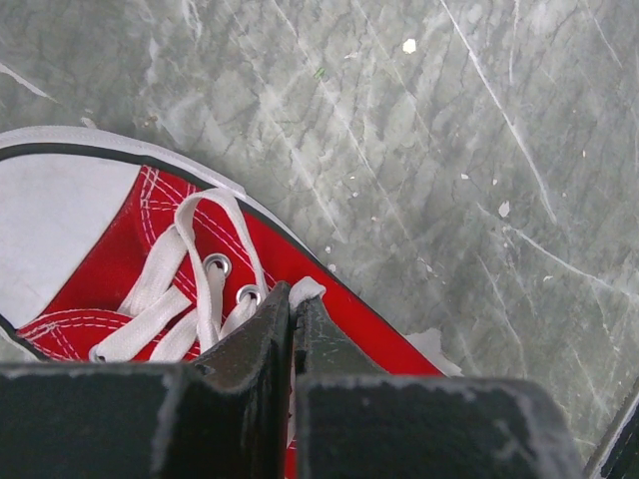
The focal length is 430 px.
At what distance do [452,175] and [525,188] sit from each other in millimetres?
43

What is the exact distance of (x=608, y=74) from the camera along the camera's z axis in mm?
235

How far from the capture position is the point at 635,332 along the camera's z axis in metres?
0.25

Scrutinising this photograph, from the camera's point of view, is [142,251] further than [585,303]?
No

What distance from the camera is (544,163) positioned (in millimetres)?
228

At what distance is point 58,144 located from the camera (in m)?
0.15

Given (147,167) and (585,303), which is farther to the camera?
(585,303)

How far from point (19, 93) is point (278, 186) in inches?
4.28

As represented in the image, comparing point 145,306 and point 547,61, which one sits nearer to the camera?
point 145,306

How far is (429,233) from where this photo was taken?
21.4 cm

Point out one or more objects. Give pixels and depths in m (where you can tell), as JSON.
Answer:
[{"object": "sneaker", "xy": [108, 261], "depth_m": 0.153}, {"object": "laces", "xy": [155, 267]}]

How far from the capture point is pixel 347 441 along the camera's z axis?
0.03 m

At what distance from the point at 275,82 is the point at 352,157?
49 mm

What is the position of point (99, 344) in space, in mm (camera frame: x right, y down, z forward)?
(-75, 36, 146)

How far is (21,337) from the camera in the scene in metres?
0.15

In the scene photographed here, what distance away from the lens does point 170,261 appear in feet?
0.50

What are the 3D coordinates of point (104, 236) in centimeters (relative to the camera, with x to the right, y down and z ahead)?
(-7.8, -0.1, 15.4)

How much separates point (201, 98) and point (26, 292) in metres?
0.10
